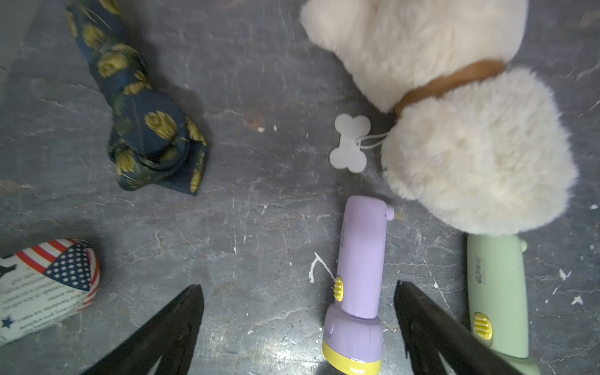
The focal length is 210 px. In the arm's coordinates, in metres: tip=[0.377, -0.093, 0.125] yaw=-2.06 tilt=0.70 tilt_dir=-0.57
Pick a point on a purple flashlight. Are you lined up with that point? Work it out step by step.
Purple flashlight: pixel (353, 335)
Going straight down, the gripper lands at: (292, 263)
Error right in the picture ≈ 0.044 m
Error up in the picture ≈ -0.042 m
Picture right, in the arm's axes = (cos(yaw), sin(yaw)) = (cos(-2.06), sin(-2.06)) = (-0.470, -0.883)
Picture up, in the arm's axes = (-sin(yaw), cos(yaw)) = (0.883, -0.470)
Move = error right × picture right + error up × picture up = 0.044 × (-0.470, -0.883) + (-0.042) × (0.883, -0.470) = (-0.058, -0.019) m
Target = tip + move = (0.377, -0.093) + (-0.058, -0.019) = (0.319, -0.112) m
Distance to move = √((-0.058)² + (-0.019)²) = 0.061 m
Lined up (within 0.02 m)? 0.061 ≥ 0.02, so no
